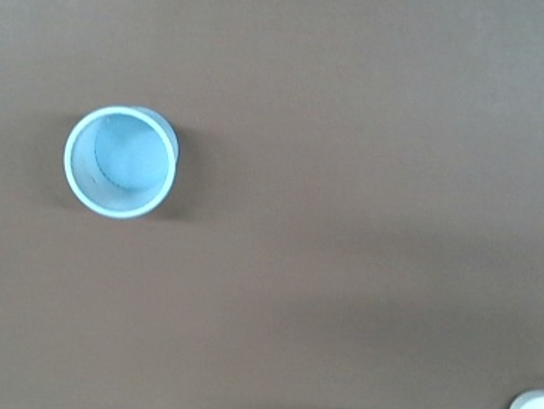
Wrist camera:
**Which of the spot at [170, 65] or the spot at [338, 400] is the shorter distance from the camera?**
spot at [170, 65]

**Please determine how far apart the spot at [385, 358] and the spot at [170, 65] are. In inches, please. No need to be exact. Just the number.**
15

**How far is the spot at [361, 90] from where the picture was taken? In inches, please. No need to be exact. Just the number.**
22

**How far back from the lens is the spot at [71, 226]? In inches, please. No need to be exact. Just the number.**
22

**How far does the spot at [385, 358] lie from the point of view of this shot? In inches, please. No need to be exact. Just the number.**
25

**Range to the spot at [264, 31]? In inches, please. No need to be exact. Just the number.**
21

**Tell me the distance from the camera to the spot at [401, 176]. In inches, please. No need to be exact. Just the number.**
23

